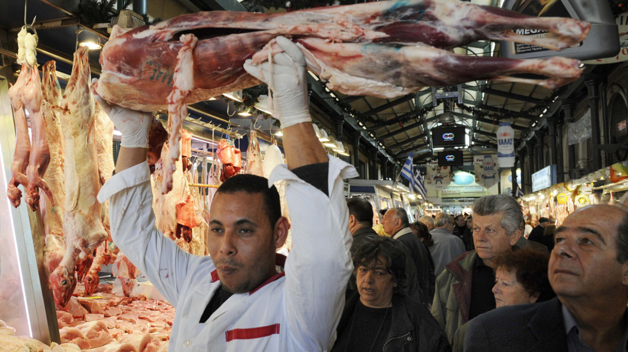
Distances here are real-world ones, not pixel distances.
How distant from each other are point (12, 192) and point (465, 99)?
2177 centimetres

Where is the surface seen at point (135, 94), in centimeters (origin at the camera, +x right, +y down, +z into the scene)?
(-65, -30, 169)

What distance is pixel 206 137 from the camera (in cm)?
637

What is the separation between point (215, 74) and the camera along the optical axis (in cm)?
158

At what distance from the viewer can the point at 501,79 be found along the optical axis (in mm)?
1270

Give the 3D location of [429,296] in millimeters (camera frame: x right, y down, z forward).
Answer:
(1081, 1126, 4336)

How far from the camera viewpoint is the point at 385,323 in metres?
2.41

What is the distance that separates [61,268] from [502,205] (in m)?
2.74

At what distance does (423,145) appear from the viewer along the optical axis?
32.5 meters

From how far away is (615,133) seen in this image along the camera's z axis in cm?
1255

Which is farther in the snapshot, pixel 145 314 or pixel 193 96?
pixel 145 314

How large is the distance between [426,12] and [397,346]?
5.11 ft

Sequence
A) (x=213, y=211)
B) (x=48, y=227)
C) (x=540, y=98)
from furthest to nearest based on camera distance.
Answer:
(x=540, y=98) > (x=48, y=227) > (x=213, y=211)

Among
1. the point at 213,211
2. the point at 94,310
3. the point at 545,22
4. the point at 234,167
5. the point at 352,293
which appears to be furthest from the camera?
the point at 234,167

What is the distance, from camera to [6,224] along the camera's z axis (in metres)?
3.17

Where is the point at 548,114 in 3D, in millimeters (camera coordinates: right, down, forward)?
(9107, -2410, 18031)

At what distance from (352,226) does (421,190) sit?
1431 cm

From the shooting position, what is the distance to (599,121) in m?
13.4

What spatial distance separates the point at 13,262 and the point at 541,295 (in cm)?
328

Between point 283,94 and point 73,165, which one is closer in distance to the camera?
point 283,94

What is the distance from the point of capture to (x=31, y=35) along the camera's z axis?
2920mm

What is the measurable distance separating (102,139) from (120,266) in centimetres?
165
